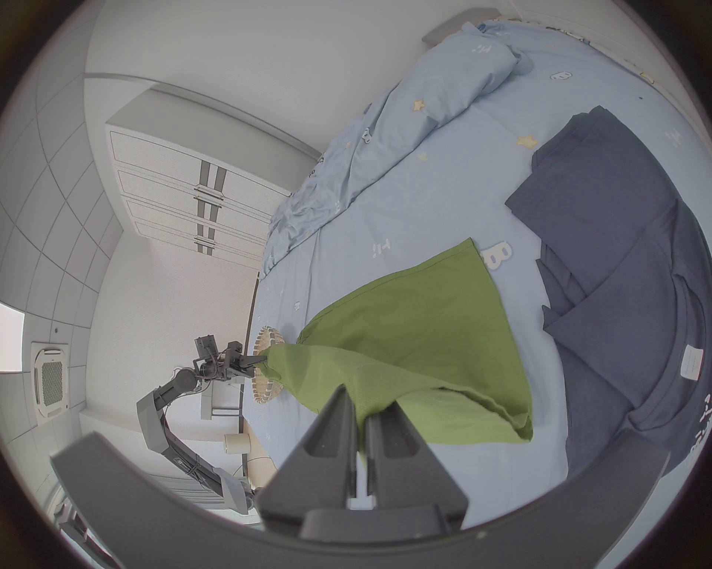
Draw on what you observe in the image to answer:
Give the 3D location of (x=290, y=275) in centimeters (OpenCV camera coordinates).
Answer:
(-27.6, -4.0, 80.8)

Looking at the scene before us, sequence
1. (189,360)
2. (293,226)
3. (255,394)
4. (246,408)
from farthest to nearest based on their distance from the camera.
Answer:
1. (189,360)
2. (246,408)
3. (293,226)
4. (255,394)

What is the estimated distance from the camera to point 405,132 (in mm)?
381

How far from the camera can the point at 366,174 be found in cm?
48.9

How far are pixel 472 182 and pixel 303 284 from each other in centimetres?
58.0

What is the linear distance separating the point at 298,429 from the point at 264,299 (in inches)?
31.34

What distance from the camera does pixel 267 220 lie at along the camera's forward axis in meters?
1.49

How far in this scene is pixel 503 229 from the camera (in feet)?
0.70

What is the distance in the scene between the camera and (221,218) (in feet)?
4.66

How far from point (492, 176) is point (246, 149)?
147.0cm

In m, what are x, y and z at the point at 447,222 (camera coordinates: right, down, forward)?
(0.153, -0.103, 0.289)

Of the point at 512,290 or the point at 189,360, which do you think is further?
the point at 189,360

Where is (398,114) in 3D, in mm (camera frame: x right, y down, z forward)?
(111, -435, 384)

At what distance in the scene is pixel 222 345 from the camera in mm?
2609

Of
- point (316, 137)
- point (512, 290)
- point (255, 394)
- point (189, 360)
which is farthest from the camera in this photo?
point (189, 360)

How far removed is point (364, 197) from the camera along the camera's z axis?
0.51 meters

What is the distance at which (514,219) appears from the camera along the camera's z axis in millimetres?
203

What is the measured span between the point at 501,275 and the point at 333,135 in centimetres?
159.6

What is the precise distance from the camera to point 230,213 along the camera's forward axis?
1.37 m

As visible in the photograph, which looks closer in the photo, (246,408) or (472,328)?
(472,328)

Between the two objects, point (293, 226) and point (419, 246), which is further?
point (293, 226)

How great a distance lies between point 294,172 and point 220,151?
54.3 cm

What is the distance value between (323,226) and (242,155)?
0.97 meters
